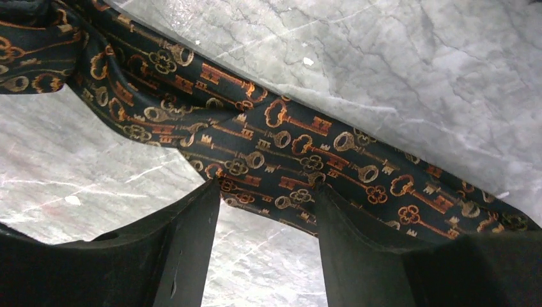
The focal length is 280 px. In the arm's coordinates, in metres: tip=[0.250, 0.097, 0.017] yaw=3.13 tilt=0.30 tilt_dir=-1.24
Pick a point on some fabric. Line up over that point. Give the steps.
Fabric: at (254, 140)
Where the gripper would land: (265, 184)
Gap right in the picture ≈ -0.005 m
Gap up in the picture ≈ 0.028 m
Picture right, in the arm's axes = (cos(yaw), sin(yaw)) = (cos(3.13), sin(3.13)) = (-1.000, 0.012)
Picture up, in the arm's axes = (-sin(yaw), cos(yaw)) = (-0.012, -1.000)
Move = gap right * picture right + gap up * picture up = -0.005 * (-1.000, 0.012) + 0.028 * (-0.012, -1.000) = (0.005, -0.028) m
New position = tip + move = (0.250, 0.097) + (0.005, -0.028) = (0.255, 0.069) m
Distance to move = sqrt(0.005^2 + (-0.028)^2) = 0.028 m
Lined up to begin with (within 0.02 m)? 0.028 >= 0.02, so no
